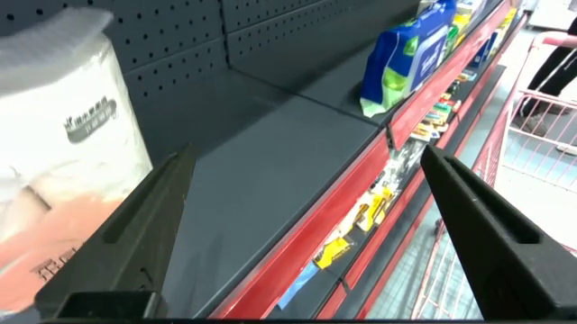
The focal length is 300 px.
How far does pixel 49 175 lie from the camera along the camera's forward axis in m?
0.190

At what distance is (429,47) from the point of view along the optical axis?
0.383 m

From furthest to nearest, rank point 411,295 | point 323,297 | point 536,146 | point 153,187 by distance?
point 536,146, point 411,295, point 323,297, point 153,187

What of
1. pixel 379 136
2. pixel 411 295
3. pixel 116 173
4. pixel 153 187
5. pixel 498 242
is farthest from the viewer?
pixel 411 295

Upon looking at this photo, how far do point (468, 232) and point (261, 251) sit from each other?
19.1 cm

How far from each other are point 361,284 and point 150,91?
92.0 centimetres

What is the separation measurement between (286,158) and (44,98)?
0.751 ft

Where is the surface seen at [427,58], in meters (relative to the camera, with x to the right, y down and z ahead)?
(0.189, -0.146, 0.395)

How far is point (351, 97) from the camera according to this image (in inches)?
17.42

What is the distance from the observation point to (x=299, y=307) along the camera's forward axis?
63.0 centimetres

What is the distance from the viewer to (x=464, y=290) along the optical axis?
115.5cm

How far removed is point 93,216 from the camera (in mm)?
230

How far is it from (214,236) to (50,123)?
0.500ft

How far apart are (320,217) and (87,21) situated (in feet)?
0.795

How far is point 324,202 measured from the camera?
11.90 inches

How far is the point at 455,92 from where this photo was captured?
1.232 m

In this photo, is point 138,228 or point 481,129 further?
point 481,129

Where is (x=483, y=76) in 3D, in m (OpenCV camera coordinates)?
(0.937, -0.432, 1.398)

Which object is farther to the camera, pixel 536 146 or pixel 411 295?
pixel 536 146

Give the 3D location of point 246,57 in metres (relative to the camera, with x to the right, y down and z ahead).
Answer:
(-0.077, -0.211, 0.569)

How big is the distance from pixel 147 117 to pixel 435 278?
1204 mm

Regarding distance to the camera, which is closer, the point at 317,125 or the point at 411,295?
the point at 317,125

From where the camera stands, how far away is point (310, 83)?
1.579ft
